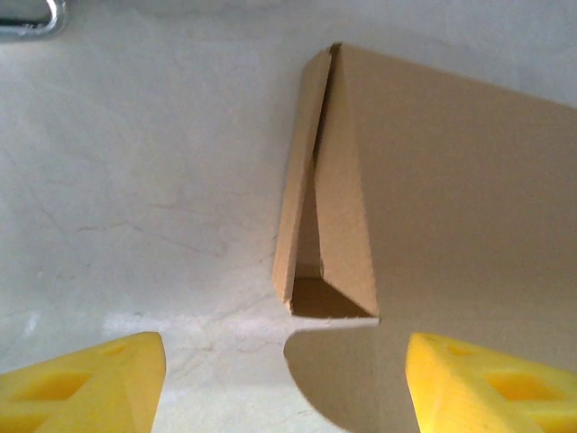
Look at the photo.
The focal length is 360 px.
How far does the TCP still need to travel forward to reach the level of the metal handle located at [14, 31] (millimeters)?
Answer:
120 millimeters
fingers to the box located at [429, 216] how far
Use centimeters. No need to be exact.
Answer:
10 centimeters
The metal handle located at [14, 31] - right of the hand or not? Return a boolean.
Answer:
False
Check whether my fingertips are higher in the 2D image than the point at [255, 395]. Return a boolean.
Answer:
True
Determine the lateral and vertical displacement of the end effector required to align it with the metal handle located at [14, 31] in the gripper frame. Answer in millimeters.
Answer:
127 millimeters to the left and 79 millimeters up
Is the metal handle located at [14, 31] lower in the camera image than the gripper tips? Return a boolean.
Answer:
False
